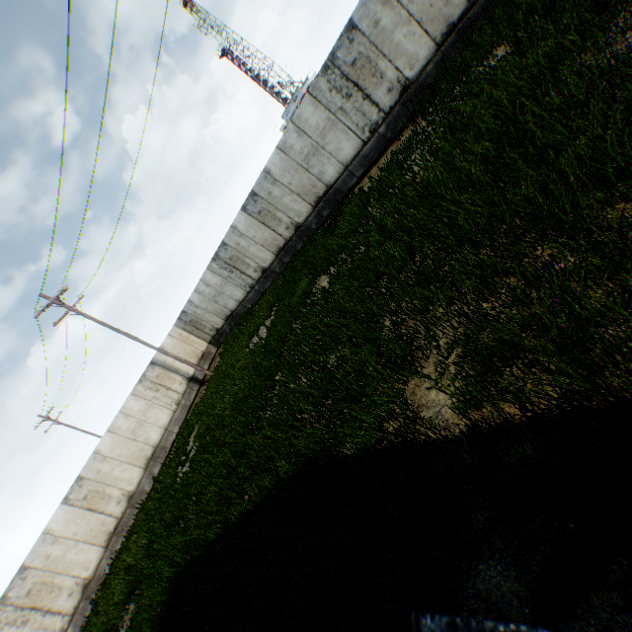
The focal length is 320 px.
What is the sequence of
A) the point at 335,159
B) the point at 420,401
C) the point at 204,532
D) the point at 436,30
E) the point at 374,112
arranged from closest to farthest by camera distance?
the point at 420,401 < the point at 204,532 < the point at 436,30 < the point at 374,112 < the point at 335,159

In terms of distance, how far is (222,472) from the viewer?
8.77 metres

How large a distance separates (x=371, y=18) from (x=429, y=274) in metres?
10.1

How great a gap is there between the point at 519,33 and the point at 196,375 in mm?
23065

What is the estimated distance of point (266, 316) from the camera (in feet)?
50.4

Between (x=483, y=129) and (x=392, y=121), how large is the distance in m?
7.15

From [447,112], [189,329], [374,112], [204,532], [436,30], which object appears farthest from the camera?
[189,329]

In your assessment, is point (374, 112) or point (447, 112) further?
point (374, 112)

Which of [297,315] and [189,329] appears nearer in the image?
[297,315]

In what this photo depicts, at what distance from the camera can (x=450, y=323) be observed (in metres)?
4.52

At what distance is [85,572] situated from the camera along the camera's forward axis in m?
14.8

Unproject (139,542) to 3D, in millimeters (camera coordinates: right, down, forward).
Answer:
(-7208, 9267, 12922)

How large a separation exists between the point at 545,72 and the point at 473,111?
1.82 metres

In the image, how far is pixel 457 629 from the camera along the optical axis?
2229 mm

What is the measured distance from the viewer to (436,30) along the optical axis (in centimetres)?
1025

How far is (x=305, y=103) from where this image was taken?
40.2 feet

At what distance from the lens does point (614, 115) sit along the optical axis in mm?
3881

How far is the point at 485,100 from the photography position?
6.99 metres

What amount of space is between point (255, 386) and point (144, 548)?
7791 mm

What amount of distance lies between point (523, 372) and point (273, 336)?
947 centimetres

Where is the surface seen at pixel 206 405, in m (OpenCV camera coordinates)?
(-5.48, 4.49, 15.87)

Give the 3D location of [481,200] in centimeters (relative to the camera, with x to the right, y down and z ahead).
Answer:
(290, -202, 555)
